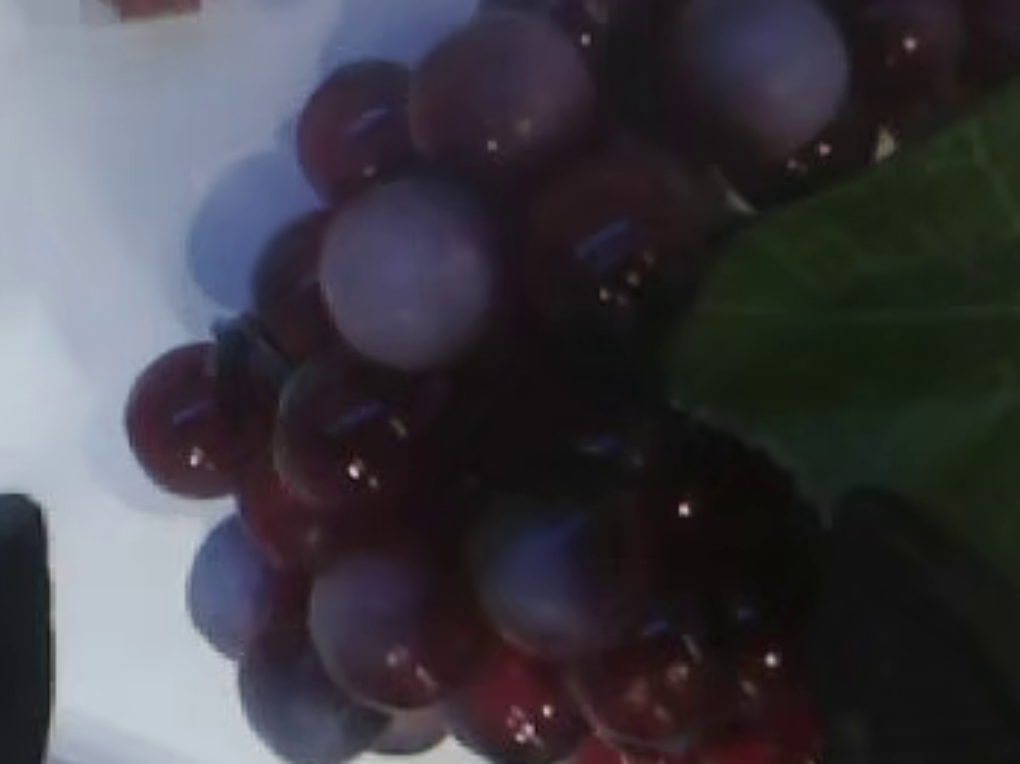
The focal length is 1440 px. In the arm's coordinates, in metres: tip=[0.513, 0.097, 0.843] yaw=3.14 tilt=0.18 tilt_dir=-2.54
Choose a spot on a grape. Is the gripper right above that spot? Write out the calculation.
Grape: pixel (412, 257)
Spot straight below the gripper: (409, 503)
Offset right in the image ≈ 0.000 m
Offset up in the image ≈ 0.023 m
Image right, in the arm's axes = (cos(yaw), sin(yaw)) = (cos(3.14), sin(3.14)) = (-1.000, 0.002)
Image up, in the arm's axes = (-sin(yaw), cos(yaw)) = (-0.002, -1.000)
Move = offset right · image right + offset up · image up = 0.000 · (-1.000, 0.002) + 0.023 · (-0.002, -1.000) = (0.000, -0.023) m
Target = tip + move = (0.513, 0.097) + (0.000, -0.023) = (0.513, 0.074) m
Length of the move = √(0.000² + (-0.023)²) = 0.023 m
Lined up (within 0.02 m)? 0.023 ≥ 0.02, so no
